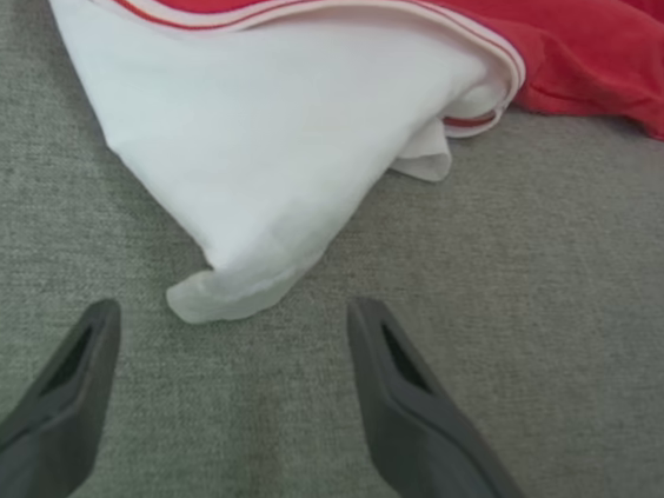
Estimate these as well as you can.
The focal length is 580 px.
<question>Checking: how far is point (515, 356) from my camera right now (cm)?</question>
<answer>16.4 cm.</answer>
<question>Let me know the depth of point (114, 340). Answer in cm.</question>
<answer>9.4 cm.</answer>
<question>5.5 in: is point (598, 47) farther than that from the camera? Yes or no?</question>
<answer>Yes.</answer>
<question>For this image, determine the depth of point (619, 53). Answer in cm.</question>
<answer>24.1 cm.</answer>
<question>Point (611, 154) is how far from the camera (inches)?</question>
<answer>9.5 in.</answer>
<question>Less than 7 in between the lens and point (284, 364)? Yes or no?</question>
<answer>Yes.</answer>
